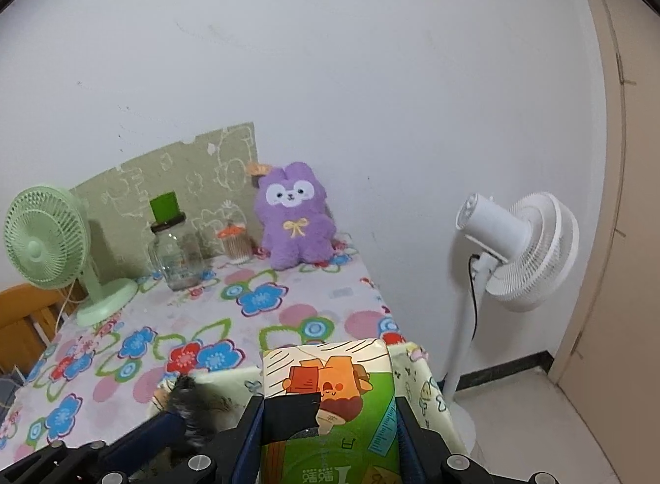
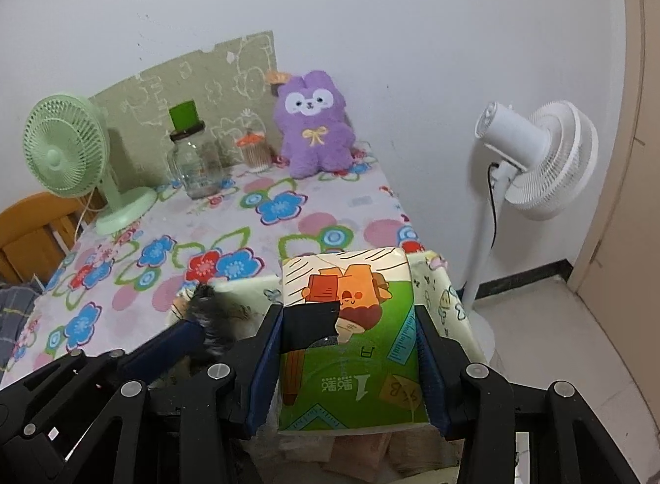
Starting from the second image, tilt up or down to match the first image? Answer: Up.
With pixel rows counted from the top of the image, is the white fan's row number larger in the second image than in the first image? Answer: No.
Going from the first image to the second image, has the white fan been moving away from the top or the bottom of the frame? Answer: The bottom.
